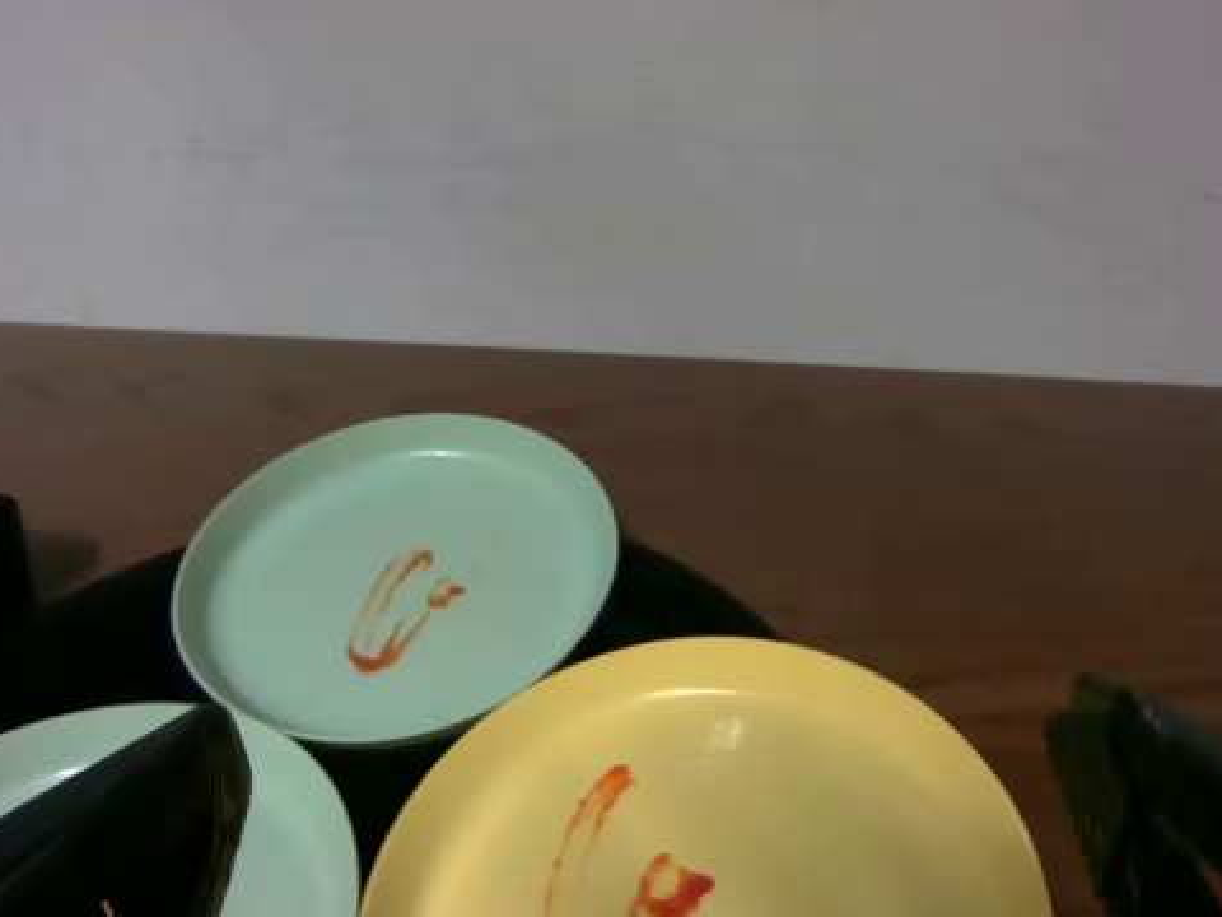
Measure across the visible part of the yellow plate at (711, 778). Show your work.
Physical size ≈ 17.8 cm
Edge pixels: (428, 776), (991, 776)
Apparent size = 991 − 428 = 563 px
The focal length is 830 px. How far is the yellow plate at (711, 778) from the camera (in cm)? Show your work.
Distance from the camera = focal length × physical size / apparent size = 830 × 17.8 / 563 = 26.2 cm
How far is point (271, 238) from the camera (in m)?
0.613
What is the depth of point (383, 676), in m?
0.320
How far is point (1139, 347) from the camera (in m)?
0.580
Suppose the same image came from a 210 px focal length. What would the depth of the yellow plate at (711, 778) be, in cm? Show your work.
Distance from the camera = focal length × physical size / apparent size = 210 × 17.8 / 563 = 6.6 cm
